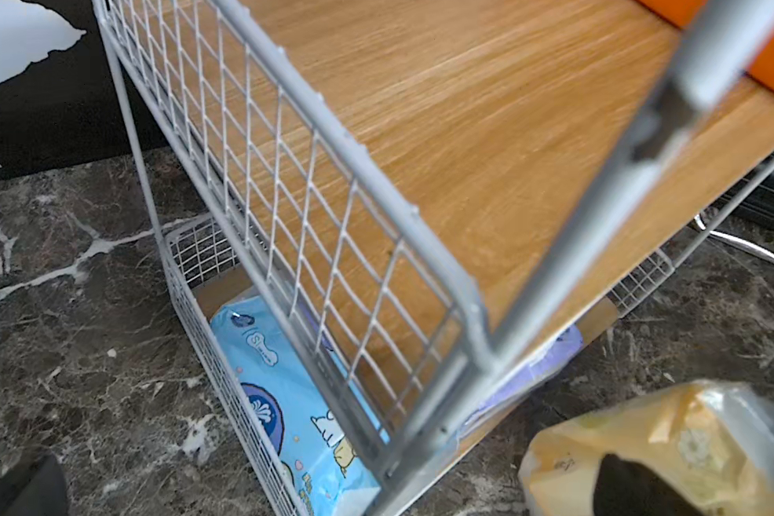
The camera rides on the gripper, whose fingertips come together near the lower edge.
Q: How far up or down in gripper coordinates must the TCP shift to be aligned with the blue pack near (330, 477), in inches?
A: 7.0 inches down
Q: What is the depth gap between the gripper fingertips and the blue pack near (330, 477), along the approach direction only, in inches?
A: 5.1 inches
